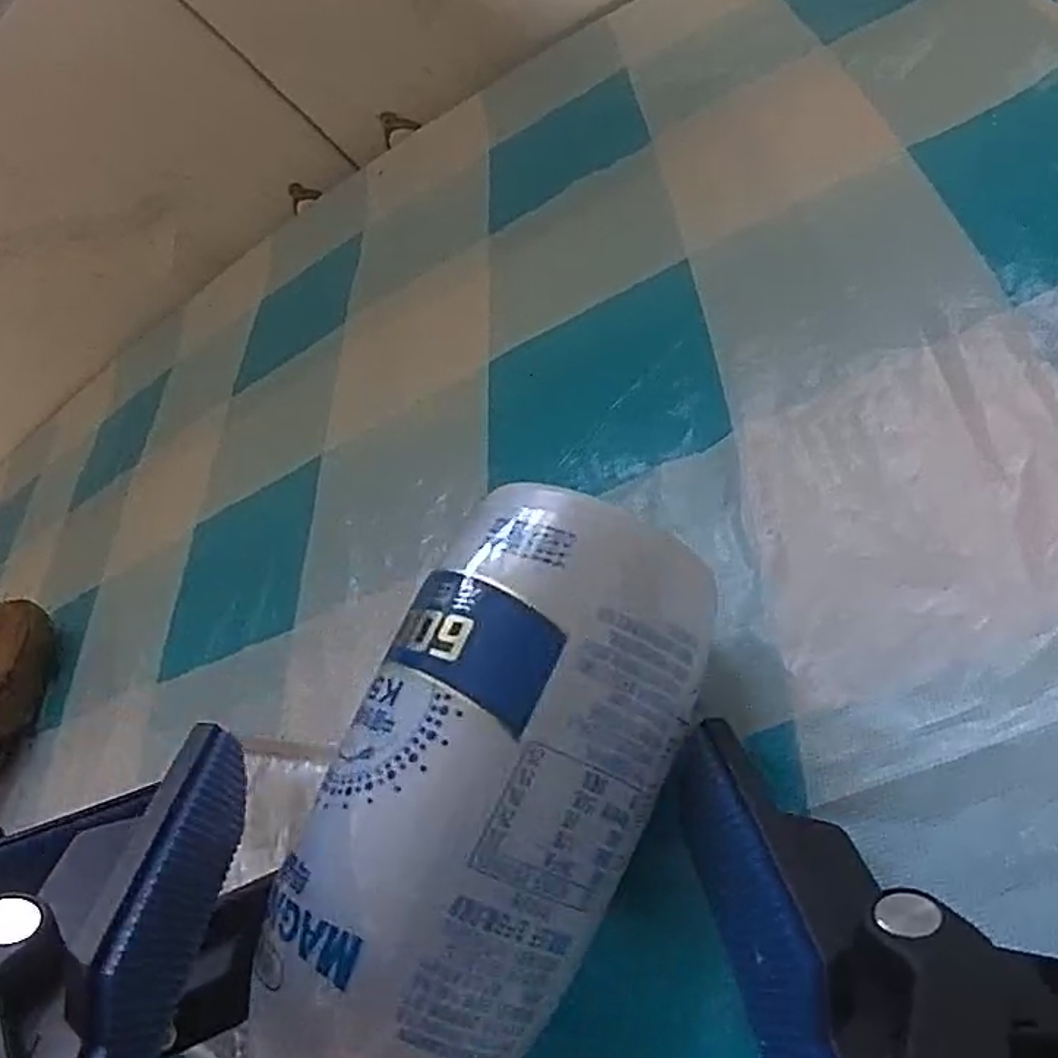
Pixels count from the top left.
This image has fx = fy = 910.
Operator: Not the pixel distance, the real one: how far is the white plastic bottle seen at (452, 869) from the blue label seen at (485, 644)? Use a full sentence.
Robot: Measured in 3D, the distance from the white plastic bottle seen at (452, 869) to the blue label seen at (485, 644) is 3 cm.
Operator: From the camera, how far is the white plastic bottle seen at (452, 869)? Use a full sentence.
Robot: From the look of it, the white plastic bottle seen at (452, 869) is 10 cm from the camera.
